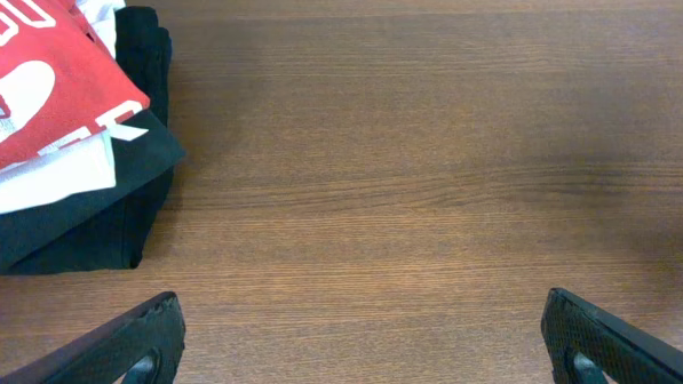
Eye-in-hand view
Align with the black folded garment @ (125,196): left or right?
Confirmed: left.

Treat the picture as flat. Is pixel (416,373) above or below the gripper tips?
In the picture, pixel (416,373) is below the gripper tips.

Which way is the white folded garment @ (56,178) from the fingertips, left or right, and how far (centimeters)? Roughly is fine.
22 centimeters to the left, more or less.

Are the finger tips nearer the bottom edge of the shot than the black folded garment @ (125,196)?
Yes.

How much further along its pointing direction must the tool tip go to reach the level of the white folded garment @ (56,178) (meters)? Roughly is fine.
0.17 meters in the pointing direction.

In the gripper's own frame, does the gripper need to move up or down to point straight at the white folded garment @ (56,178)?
In the tool frame, the vertical direction toward the white folded garment @ (56,178) is down.

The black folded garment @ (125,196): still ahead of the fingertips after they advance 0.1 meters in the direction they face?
yes

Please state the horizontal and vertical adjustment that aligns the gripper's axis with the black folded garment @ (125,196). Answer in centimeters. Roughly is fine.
Move the gripper 20 centimeters to the left and 7 centimeters down.

